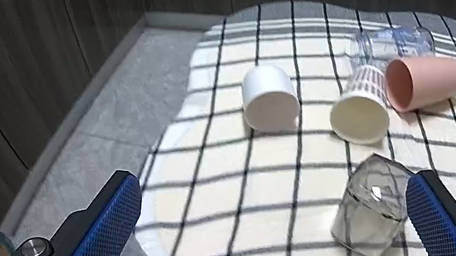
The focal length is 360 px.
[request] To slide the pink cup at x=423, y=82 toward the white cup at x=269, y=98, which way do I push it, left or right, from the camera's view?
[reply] Left.
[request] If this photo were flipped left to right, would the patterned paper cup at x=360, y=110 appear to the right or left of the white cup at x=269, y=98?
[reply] Left.
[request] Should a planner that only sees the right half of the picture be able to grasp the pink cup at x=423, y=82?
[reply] Yes.
